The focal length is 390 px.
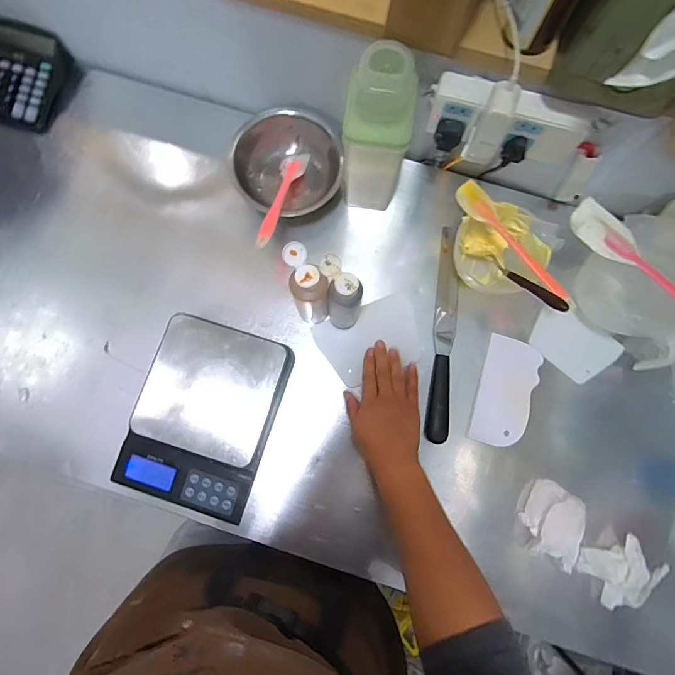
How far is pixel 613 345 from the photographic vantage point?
1.875 feet

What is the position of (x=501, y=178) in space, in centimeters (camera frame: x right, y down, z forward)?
(25.1, -24.4, 59.8)

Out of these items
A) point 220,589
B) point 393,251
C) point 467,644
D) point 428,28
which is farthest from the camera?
point 393,251

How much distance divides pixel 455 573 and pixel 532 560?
33.73 inches

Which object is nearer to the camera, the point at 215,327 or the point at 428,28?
the point at 428,28

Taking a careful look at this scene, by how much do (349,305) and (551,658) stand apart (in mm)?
748

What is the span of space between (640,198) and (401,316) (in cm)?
38.0

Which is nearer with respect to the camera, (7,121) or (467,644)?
(467,644)

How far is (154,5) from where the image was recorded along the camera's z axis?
504 mm

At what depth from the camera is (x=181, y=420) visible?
498mm

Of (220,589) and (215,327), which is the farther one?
(215,327)

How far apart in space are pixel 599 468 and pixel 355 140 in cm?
88.5

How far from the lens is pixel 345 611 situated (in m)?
0.47

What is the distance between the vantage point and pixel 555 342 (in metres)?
0.62

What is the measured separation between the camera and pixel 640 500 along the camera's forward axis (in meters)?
0.74

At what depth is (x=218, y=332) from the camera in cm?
52.0

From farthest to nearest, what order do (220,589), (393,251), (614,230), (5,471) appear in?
(5,471), (393,251), (614,230), (220,589)

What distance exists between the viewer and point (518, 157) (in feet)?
1.60

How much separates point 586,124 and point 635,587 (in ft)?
1.83

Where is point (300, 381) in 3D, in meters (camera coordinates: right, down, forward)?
(-0.079, 0.094, 0.841)

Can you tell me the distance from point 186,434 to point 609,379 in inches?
37.55

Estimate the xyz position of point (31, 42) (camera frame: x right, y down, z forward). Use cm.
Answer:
(-47.9, -46.2, 61.1)

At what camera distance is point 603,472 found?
2.842 ft
